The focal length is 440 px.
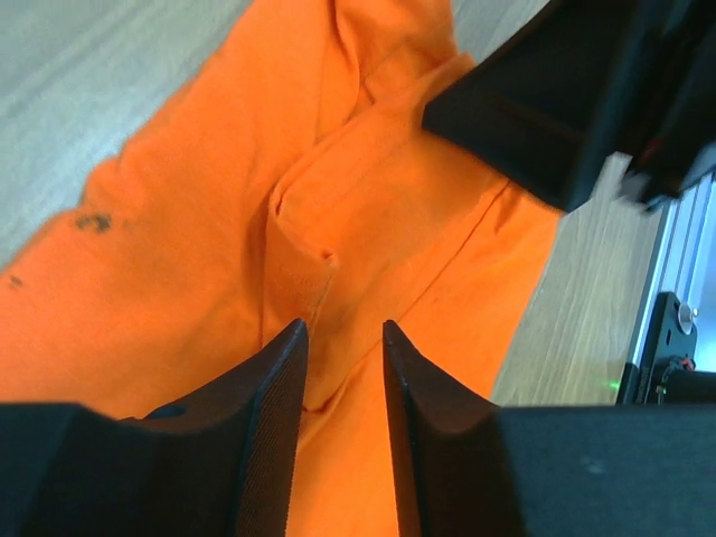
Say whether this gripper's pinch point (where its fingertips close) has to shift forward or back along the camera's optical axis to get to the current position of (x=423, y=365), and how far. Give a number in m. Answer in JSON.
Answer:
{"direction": "back", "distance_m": 0.048}

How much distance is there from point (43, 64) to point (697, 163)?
19.9 cm

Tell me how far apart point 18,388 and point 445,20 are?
0.211 meters

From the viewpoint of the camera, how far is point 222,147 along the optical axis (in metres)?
0.159

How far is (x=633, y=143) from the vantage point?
0.140 meters

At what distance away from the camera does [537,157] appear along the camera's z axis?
14.9 centimetres

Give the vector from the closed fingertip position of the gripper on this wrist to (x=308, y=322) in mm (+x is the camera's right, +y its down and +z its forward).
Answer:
(-14, 0, 19)

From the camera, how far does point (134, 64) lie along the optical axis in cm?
15.8

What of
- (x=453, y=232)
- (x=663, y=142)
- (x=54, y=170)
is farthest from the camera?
(x=453, y=232)

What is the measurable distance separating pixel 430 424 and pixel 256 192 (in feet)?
0.409

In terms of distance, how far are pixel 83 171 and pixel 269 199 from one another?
0.062 meters

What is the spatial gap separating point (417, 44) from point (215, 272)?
0.133 metres

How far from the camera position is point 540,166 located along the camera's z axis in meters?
0.149

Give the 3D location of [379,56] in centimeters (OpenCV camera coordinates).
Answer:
(0.8, -9.7, 19.4)

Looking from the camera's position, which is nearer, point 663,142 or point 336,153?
point 663,142

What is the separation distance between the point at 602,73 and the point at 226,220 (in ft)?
0.423

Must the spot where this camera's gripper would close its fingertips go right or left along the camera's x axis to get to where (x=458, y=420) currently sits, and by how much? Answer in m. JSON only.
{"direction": "right", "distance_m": 0.022}

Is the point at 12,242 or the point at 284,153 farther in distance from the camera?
the point at 284,153

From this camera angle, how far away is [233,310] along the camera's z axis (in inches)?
6.40

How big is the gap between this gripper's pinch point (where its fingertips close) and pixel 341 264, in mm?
42

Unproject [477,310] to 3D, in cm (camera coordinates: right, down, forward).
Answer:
(6.4, 2.0, 24.2)

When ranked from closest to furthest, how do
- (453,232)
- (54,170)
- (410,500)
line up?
1. (410,500)
2. (54,170)
3. (453,232)

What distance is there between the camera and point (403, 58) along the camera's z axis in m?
0.195

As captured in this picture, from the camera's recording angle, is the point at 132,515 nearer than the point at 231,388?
Yes

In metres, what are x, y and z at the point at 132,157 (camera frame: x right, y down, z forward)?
(-0.075, -0.039, 0.144)

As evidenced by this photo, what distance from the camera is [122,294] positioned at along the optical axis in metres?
0.141

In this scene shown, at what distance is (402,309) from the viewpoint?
0.213 metres
